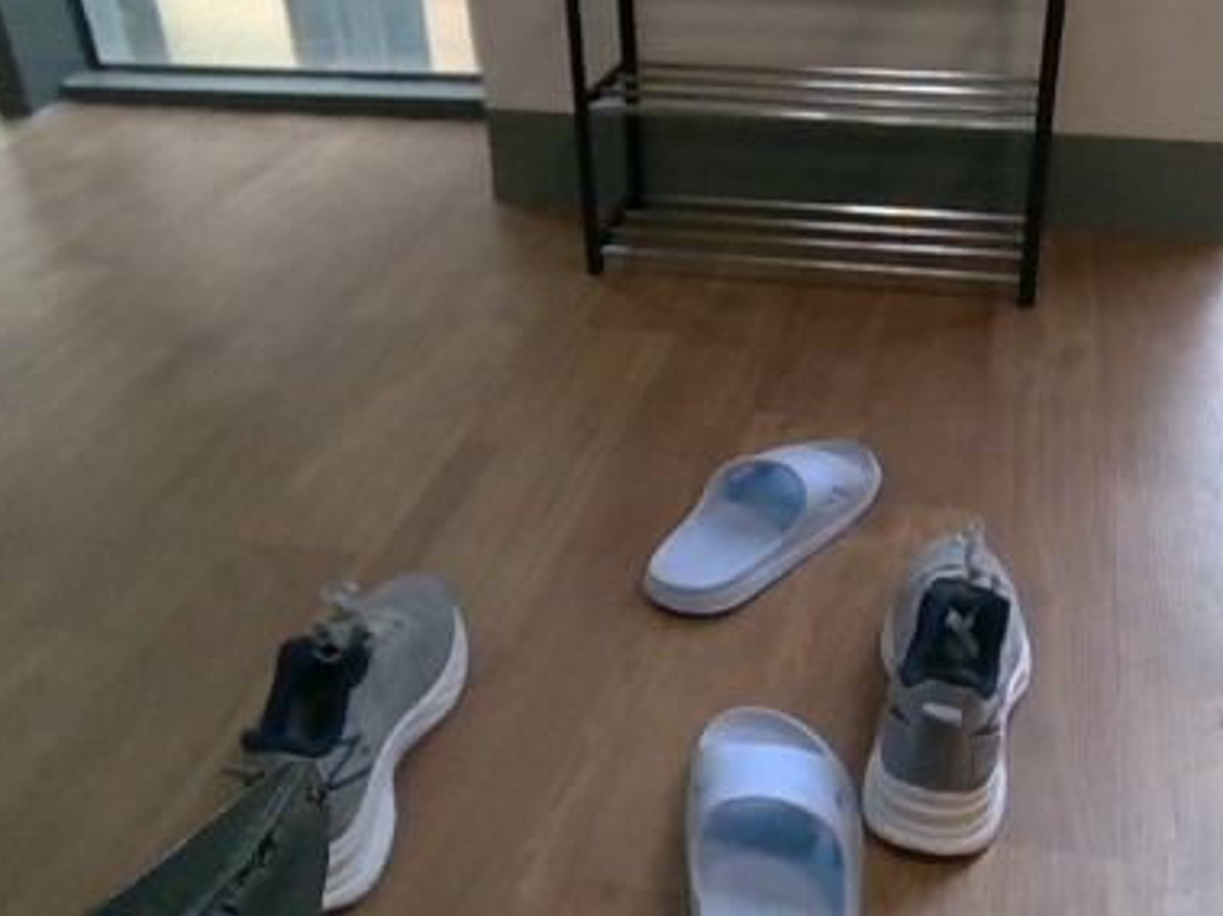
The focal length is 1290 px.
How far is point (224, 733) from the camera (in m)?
0.85
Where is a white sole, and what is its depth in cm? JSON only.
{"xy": [356, 859], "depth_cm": 72.5}
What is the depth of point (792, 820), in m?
0.73
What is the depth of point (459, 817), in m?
0.79
